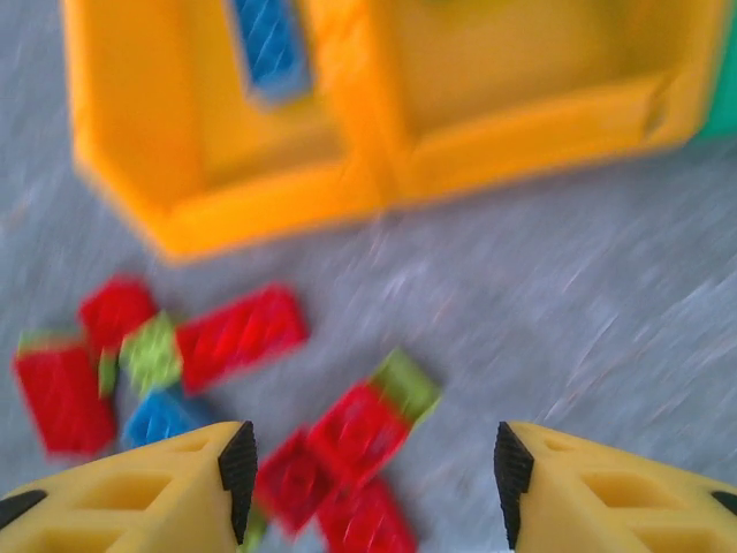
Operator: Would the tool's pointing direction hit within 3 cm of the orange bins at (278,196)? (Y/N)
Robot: N
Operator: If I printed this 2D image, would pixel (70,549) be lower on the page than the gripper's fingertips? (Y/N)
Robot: Y
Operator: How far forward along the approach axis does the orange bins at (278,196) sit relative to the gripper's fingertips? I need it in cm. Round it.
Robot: 13
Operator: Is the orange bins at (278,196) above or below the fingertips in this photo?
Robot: above
